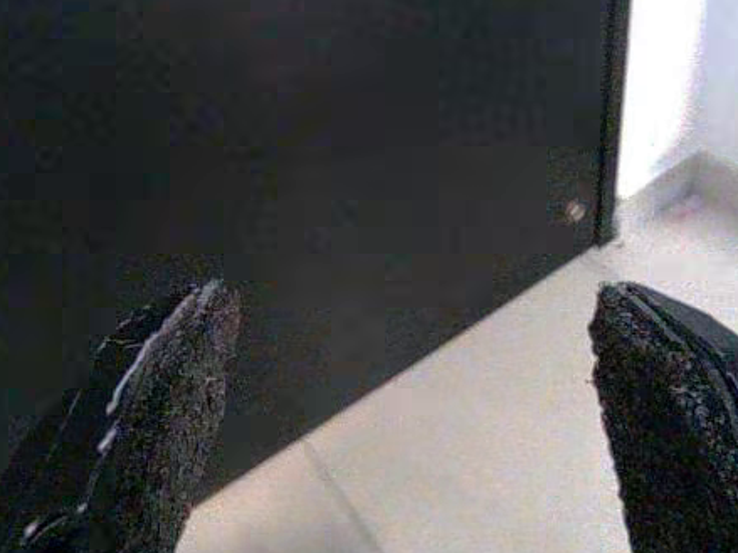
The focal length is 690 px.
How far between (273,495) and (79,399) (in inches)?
37.85

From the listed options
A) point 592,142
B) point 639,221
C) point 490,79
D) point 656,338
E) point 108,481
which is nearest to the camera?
point 108,481

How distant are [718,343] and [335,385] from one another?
3.071 feet

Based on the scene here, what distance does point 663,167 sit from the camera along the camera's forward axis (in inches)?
47.50

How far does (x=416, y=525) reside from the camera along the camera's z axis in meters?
0.925

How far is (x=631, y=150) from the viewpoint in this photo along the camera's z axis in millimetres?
1133

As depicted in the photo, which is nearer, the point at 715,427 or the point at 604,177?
the point at 715,427

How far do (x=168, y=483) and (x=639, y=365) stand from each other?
0.207ft

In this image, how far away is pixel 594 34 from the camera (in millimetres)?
921

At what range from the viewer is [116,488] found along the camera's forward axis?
0.072 metres

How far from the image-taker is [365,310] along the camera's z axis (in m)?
0.952

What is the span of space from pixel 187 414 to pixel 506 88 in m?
0.856

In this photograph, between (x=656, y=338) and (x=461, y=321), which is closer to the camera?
(x=656, y=338)

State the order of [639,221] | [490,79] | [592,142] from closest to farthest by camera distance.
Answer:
[490,79]
[592,142]
[639,221]

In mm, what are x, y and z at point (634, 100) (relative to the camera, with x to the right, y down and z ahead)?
(408, -272, 1065)

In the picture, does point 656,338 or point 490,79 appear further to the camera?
point 490,79

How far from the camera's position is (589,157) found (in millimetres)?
1058

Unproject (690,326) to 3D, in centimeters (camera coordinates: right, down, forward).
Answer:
(4.0, 0.6, 9.0)

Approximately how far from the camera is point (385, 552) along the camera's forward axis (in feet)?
2.981

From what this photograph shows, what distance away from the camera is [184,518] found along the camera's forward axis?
93 mm

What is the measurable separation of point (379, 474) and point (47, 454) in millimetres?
946

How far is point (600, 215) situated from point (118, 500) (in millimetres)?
1173

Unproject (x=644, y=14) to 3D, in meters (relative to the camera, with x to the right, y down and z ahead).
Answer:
(0.391, -0.373, 0.973)
